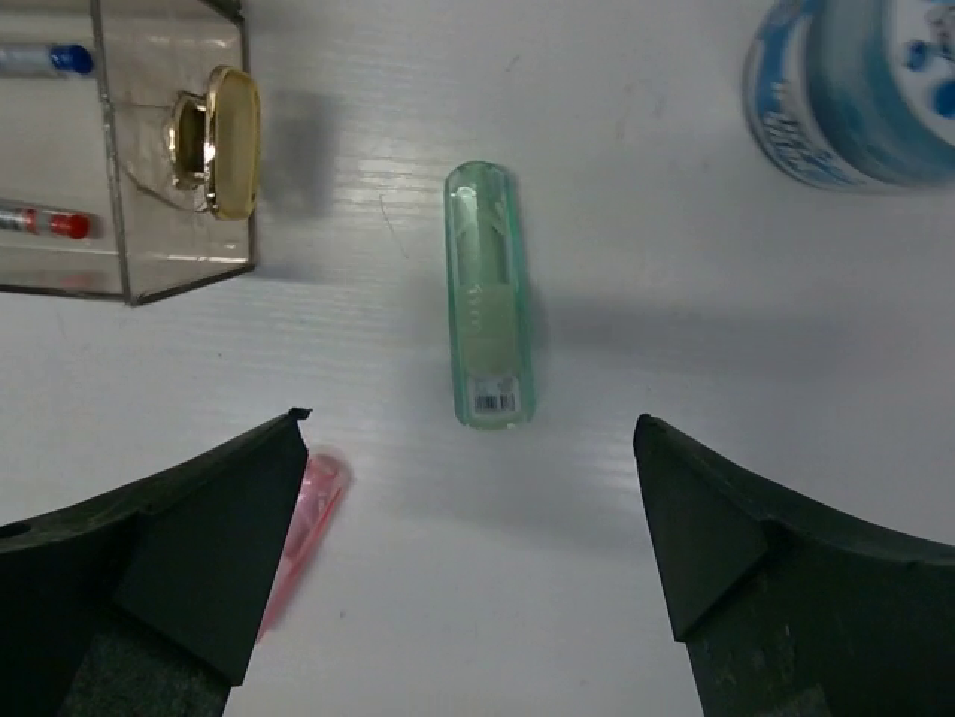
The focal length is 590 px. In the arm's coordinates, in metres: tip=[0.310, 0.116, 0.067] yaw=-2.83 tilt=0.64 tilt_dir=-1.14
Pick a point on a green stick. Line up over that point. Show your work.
Green stick: at (487, 292)
Spot straight below the gripper: (485, 382)
Offset right in the picture ≈ 0.000 m
Offset up in the picture ≈ 0.029 m
Picture right, in the arm's axes = (cos(yaw), sin(yaw)) = (cos(-2.83), sin(-2.83)) = (-0.952, -0.307)
Picture up, in the arm's axes = (-sin(yaw), cos(yaw)) = (0.307, -0.952)
Move = offset right × picture right + offset up × picture up = 0.000 × (-0.952, -0.307) + 0.029 × (0.307, -0.952) = (0.009, -0.028) m
New position = tip + move = (0.310, 0.116) + (0.009, -0.028) = (0.319, 0.088) m
Length of the move = √(0.009² + (-0.028)²) = 0.029 m
Lined up to begin with (within 0.02 m)? 0.029 ≥ 0.02, so no
